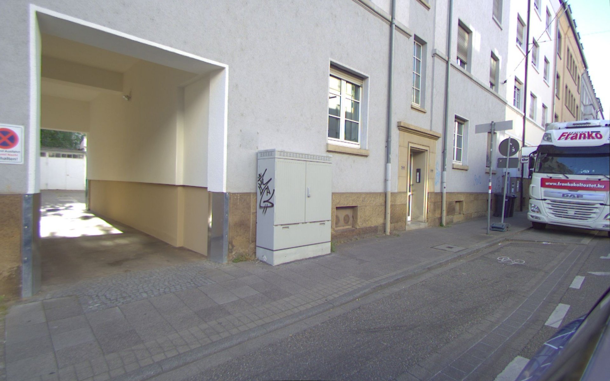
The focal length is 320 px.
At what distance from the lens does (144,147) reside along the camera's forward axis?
7.59m

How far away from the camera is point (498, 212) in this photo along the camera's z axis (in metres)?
14.6

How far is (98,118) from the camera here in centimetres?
1126

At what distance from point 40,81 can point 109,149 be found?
23.5ft

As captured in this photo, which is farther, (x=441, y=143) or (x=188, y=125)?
(x=441, y=143)

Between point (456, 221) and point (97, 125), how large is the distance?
13397mm

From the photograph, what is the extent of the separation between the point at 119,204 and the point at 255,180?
6.16 m

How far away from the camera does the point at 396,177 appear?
871 centimetres

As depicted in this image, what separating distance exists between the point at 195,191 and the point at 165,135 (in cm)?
149

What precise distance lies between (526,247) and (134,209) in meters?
10.0

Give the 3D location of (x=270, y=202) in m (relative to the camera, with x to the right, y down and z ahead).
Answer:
(-0.51, 0.25, 5.23)

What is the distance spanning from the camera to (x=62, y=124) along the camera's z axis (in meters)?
11.9

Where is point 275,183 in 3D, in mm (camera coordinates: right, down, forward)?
(-412, -58, 5109)

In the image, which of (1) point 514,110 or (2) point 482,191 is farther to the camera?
(1) point 514,110

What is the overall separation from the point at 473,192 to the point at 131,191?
1239cm

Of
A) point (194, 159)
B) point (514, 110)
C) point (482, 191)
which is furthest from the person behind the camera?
point (514, 110)

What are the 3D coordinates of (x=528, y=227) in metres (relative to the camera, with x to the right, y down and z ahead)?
(7.99, 1.36, 11.06)

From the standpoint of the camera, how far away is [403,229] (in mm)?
8989

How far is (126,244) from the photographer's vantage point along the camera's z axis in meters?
6.22

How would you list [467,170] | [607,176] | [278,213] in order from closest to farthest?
[278,213]
[607,176]
[467,170]

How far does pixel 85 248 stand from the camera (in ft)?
19.2

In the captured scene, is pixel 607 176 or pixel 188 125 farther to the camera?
pixel 607 176

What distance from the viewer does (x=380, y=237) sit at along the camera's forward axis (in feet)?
25.2
